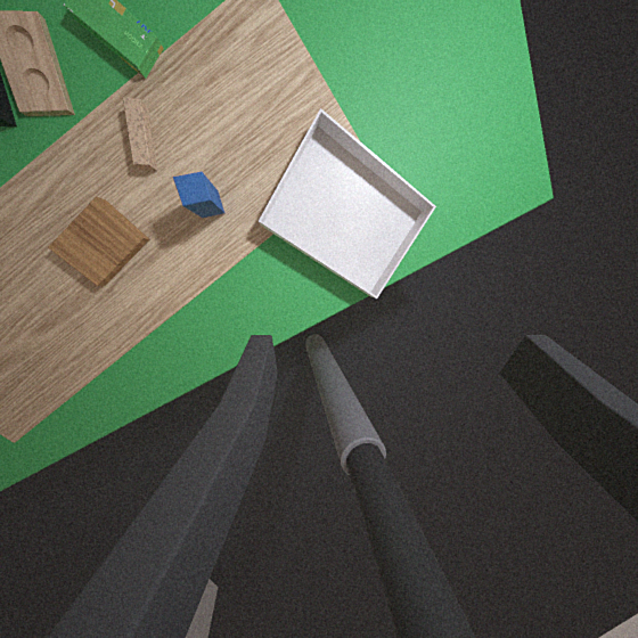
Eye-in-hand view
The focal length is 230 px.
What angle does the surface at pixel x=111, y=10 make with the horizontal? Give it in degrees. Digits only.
0
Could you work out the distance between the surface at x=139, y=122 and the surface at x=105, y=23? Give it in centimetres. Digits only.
9.4
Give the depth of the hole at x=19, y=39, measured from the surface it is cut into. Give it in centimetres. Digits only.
0.6
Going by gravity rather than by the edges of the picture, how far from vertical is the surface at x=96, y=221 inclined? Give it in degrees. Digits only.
90
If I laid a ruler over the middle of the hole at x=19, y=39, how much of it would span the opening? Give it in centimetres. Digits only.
2.5
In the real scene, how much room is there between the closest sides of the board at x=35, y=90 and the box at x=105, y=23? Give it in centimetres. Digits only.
3.2
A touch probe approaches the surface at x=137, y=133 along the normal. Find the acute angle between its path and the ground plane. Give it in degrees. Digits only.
90
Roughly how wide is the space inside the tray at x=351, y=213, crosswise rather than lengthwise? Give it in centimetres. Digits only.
15.3
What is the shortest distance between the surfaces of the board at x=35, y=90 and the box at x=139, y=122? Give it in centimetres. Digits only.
6.5
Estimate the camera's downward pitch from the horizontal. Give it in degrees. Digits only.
74
